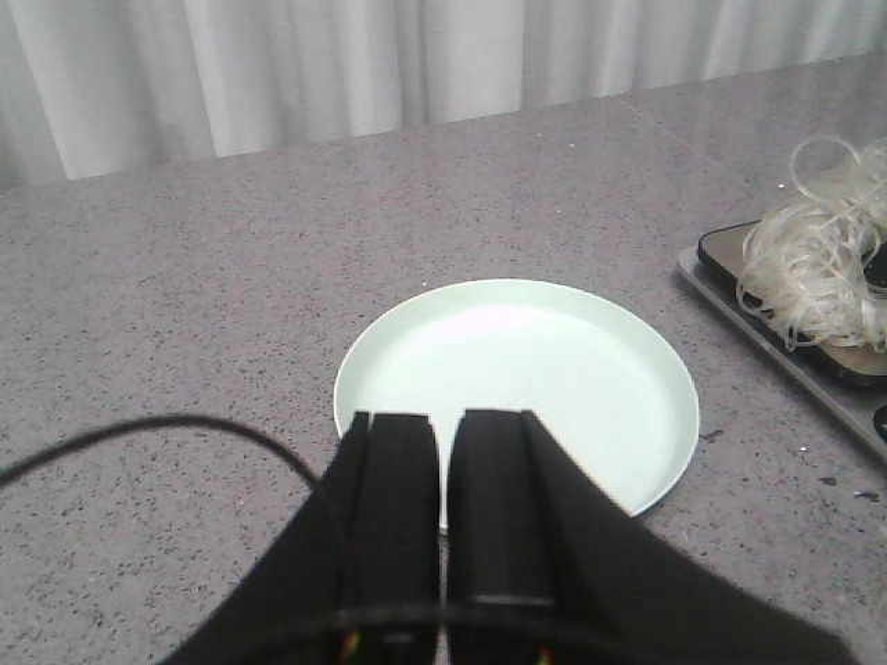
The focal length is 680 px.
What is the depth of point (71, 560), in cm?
29.8
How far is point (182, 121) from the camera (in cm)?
64.1
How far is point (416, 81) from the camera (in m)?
0.67
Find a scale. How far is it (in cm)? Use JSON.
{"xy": [846, 377], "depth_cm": 32.9}
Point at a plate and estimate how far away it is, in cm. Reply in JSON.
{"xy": [543, 347], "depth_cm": 39.6}
